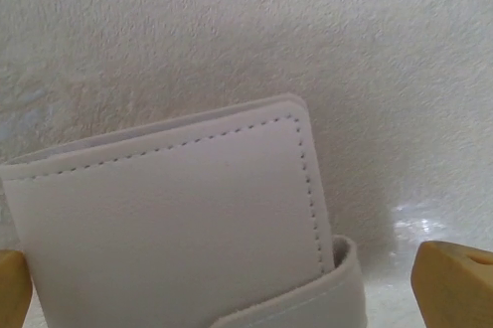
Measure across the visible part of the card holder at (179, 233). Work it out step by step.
Real span ≈ 6.7 cm
Edge pixels: (36, 288), (329, 222)
Span in the image = √((329 - 36)² + (288 - 222)²) = 300 px
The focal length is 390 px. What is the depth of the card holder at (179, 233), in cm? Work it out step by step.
Distance from the camera = focal length × real span / span in the image = 390 × 6.7 / 300 = 8.7 cm
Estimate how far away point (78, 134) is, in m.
0.107
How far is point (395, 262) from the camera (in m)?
0.113
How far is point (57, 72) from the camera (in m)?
0.104
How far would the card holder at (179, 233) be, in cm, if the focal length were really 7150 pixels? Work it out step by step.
Distance from the camera = focal length × real span / span in the image = 7150 × 6.7 / 300 = 159.7 cm
